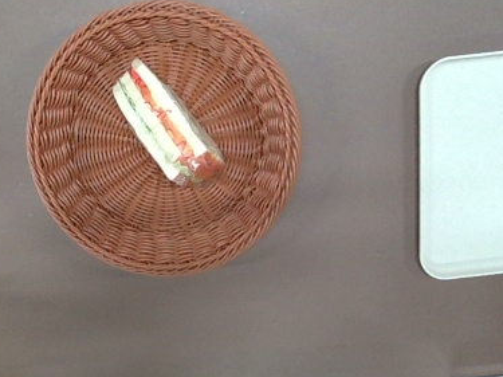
The side of the image the round reddish-brown basket at [87, 184] must move toward to reach the sandwich is the right.
the on-screen vertical direction for getting the sandwich to the round reddish-brown basket at [87, 184] is down
